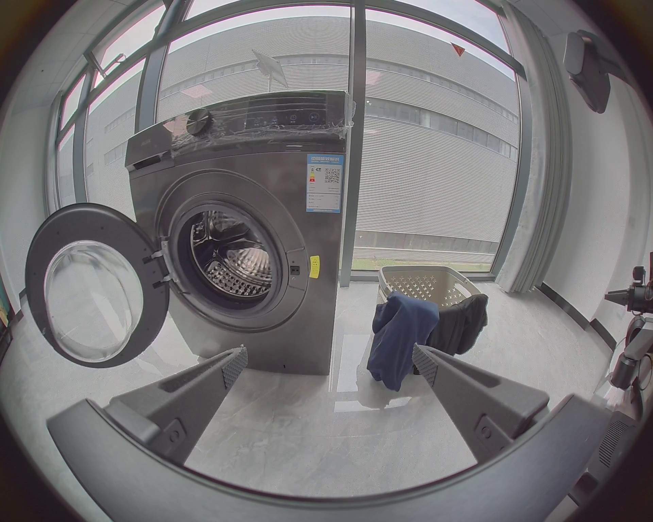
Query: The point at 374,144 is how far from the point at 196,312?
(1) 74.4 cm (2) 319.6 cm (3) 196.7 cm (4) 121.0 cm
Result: 4
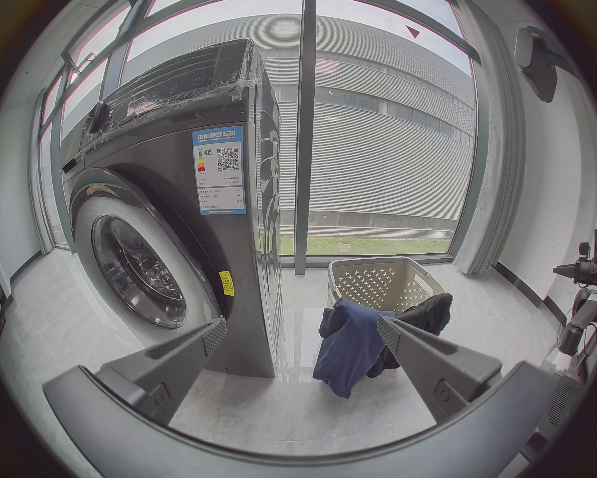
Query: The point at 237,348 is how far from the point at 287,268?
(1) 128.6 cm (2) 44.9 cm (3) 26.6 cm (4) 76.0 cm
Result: 4
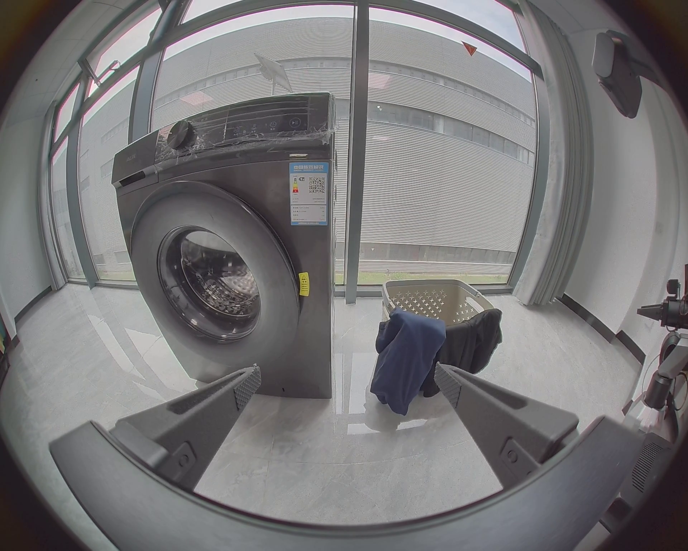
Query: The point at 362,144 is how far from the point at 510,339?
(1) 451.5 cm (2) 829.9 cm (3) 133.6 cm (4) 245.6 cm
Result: 3
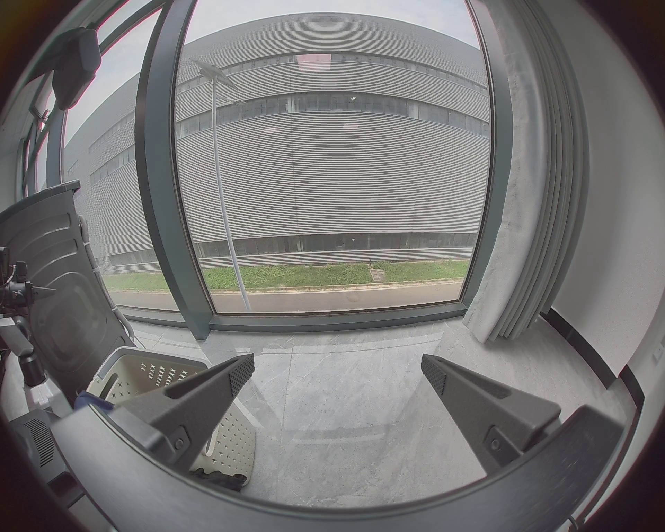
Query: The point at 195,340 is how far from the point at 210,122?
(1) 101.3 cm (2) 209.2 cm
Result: 1
